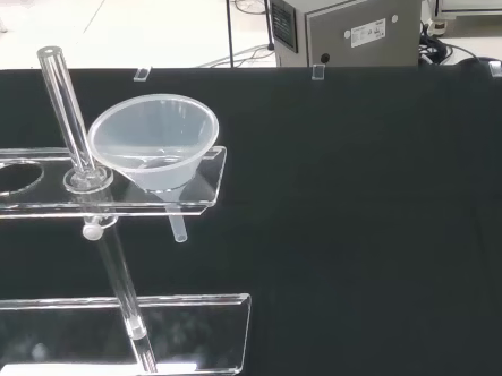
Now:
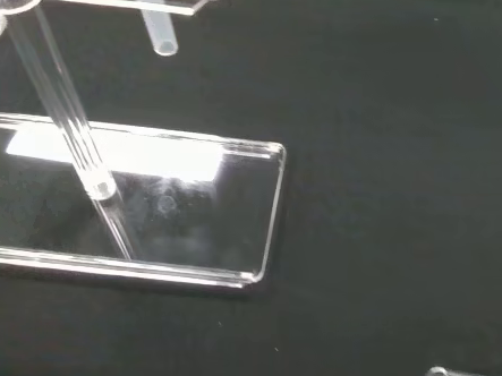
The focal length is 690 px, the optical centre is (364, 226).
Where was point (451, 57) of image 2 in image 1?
[351, 230]
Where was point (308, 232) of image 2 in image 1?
[268, 342]
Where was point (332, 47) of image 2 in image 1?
[275, 234]
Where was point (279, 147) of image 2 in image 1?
[247, 296]
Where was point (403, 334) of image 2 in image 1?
out of view
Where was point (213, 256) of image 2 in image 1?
[210, 362]
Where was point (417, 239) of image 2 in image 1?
[336, 337]
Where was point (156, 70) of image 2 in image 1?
[165, 262]
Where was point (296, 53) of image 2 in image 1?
[253, 241]
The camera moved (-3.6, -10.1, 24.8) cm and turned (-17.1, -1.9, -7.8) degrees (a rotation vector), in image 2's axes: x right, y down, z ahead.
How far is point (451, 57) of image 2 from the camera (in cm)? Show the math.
In image 1: (351, 230)
Lens distortion: small
Corrected for the turn = (351, 230) rotated by (17.1, 1.9, 7.8) degrees = (388, 18)
Shift in x = 388 - 451 = -63 px
Pixels from centre = 388 - 364 = 24 px
Depth = (focal length * move right - pixels from centre * move ahead) / shift = (690 * (-3.6) - 24 * 24.8) / (-63) = (-2484 - 595.2) / (-63) = -3079.2 / (-63) = 48.9 cm
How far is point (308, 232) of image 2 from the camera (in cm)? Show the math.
In image 1: (268, 342)
Lens distortion: small
Corrected for the turn = (268, 342) rotated by (17.1, 1.9, 7.8) degrees = (291, 123)
Shift in y = 123 - 232 = -109 px
Pixels from centre = 123 - 226 = -103 px
Depth = (focal length * move down - pixels from centre * move ahead) / shift = (690 * (-10.1) - (-103) * 24.8) / (-109) = (-6969 - (-2554.4)) / (-109) = -4414.6 / (-109) = 40.5 cm
